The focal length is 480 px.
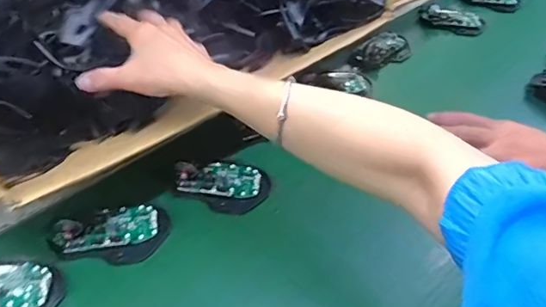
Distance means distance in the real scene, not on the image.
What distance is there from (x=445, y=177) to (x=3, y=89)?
412 mm

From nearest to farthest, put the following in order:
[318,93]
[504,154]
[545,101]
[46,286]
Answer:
[318,93] < [46,286] < [504,154] < [545,101]

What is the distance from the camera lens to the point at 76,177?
1.405 feet

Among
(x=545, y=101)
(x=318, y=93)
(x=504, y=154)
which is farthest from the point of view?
(x=545, y=101)

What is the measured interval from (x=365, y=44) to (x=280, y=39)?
21.0 centimetres

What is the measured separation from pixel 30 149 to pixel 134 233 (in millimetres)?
130

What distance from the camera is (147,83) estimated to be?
1.408 feet

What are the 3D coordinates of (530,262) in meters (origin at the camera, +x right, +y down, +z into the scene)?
(0.141, 0.059, 0.268)

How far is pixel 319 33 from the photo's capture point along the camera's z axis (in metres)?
0.590

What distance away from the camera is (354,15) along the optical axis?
0.614 metres

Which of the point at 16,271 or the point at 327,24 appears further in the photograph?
the point at 327,24

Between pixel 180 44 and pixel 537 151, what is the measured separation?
407 mm

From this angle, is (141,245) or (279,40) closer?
(141,245)

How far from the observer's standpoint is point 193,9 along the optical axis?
56.0cm

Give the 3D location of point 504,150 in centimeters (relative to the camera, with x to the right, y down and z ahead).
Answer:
(26.5, -0.3, 55.6)

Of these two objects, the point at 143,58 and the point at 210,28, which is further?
the point at 210,28

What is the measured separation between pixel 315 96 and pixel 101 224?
26.1 centimetres

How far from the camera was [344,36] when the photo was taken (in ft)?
1.964

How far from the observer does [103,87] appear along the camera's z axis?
45.5 cm

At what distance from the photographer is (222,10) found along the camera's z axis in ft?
1.974

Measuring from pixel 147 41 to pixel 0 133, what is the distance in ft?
0.565

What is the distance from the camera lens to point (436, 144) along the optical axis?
1.176 feet

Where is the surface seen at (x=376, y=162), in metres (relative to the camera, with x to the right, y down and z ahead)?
(0.079, 0.006, 0.371)
